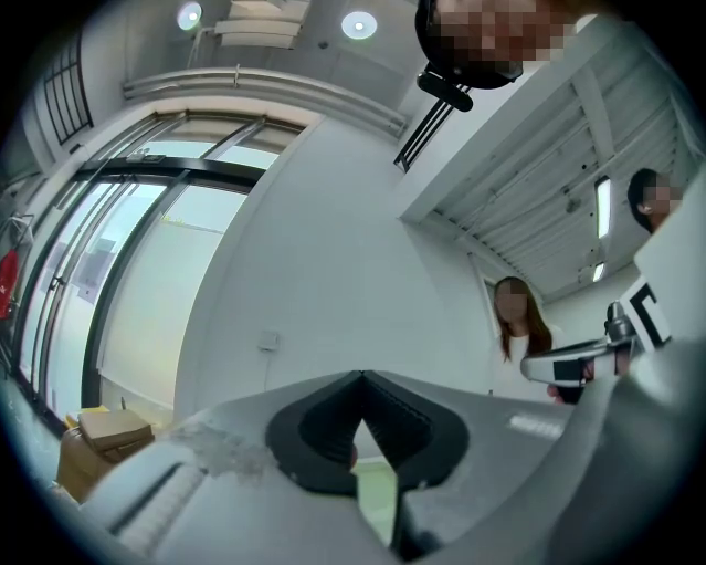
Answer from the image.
How far does the point at x=347, y=232 lie from the point of view of this shot? Answer: about 1116 millimeters
What's the straight distance from the point at x=332, y=285 over to the point at x=493, y=332? Answer: about 1709 millimeters
What's the distance from my viewpoint to the point at x=236, y=334? Answer: about 629 millimeters
How far away from the viewer does the point at x=465, y=175 sit? Answer: about 979 millimeters
